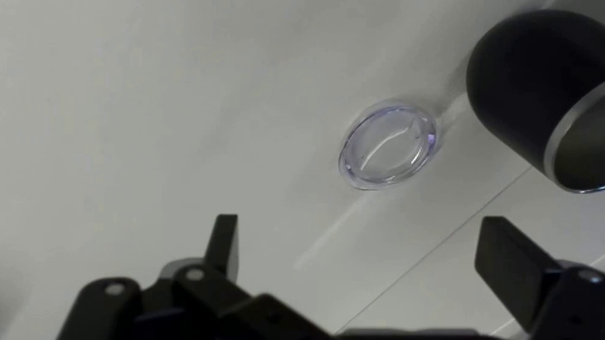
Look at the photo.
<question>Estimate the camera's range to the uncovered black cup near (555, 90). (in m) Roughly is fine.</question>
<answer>around 0.26m</answer>
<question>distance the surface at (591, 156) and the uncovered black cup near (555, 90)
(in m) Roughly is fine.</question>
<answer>around 0.05m</answer>
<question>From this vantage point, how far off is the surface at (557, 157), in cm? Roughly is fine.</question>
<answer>around 26cm</answer>
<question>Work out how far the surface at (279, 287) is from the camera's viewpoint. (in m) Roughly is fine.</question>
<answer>around 0.45m</answer>
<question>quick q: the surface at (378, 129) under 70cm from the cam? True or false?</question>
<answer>true</answer>
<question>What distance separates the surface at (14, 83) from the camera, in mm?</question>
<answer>around 271mm</answer>
